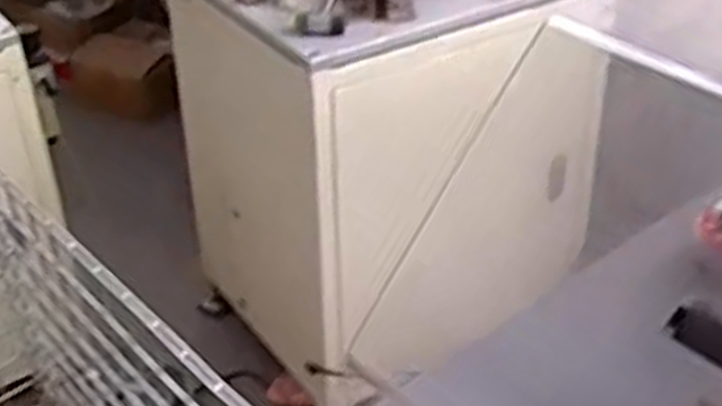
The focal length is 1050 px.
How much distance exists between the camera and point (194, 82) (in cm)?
174.4

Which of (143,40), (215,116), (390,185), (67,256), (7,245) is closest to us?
(67,256)

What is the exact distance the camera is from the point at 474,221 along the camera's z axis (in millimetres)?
1721

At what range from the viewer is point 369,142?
4.978 feet

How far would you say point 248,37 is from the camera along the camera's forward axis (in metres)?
1.640

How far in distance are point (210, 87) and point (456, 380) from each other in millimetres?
818

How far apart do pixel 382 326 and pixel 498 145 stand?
0.345 metres

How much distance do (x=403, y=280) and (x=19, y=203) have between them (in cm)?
77.4

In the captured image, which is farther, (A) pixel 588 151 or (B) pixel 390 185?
(A) pixel 588 151

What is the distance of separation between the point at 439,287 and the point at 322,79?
499mm

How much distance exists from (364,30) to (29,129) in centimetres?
57.5

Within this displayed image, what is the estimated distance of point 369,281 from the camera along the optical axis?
165.3 cm

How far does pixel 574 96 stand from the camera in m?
1.696

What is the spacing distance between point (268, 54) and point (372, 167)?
10.51 inches

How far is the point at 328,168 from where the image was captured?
1.500 metres

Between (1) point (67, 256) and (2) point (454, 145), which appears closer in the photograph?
(1) point (67, 256)

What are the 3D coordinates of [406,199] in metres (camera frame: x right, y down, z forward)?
(0.068, -0.006, 1.613)

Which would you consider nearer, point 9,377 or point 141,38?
point 9,377

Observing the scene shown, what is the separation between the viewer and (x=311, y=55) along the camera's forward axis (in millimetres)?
1409

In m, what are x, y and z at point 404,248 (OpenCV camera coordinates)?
(0.068, 0.073, 1.666)

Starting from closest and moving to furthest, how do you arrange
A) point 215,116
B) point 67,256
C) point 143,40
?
point 67,256 → point 215,116 → point 143,40

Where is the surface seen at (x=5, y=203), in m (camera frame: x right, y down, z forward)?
(-0.378, -0.001, 1.088)

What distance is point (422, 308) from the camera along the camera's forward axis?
5.753 ft
